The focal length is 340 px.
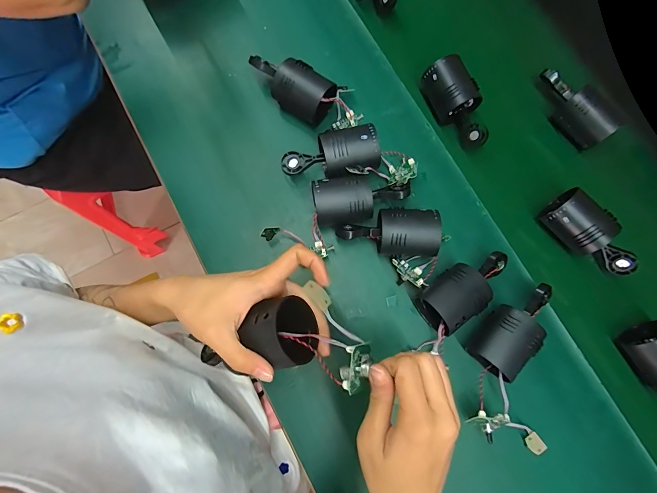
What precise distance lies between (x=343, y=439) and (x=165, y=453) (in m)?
0.24

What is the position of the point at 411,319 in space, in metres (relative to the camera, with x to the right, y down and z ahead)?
(0.102, 0.089, 0.412)

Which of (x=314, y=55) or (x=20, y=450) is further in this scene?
(x=314, y=55)

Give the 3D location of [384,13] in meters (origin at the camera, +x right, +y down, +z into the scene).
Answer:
(0.082, -0.335, 0.486)

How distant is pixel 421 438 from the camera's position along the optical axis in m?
0.22

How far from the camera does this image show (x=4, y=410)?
0.620 ft

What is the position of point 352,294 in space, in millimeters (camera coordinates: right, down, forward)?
(30, 58, 408)

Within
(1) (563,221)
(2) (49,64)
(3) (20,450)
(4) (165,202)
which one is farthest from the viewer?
(4) (165,202)

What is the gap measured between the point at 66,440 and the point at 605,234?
527 mm

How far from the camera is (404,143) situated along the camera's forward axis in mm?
451

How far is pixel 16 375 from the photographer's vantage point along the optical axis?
0.671 feet

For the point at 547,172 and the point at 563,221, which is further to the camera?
the point at 547,172

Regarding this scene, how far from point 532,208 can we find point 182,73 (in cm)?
53.2

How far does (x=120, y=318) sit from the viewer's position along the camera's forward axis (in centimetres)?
30.1

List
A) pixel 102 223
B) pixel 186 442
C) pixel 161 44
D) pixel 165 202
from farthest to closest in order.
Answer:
pixel 165 202 → pixel 102 223 → pixel 161 44 → pixel 186 442

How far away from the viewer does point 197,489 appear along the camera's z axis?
22.7 cm

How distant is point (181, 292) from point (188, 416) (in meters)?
0.10

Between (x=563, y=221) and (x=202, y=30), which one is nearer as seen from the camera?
(x=563, y=221)

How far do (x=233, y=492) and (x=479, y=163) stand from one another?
19.46 inches

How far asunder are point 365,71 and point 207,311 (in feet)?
1.27

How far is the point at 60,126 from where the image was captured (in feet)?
1.89

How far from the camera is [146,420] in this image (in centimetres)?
23.5

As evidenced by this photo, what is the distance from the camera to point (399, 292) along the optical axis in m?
0.41
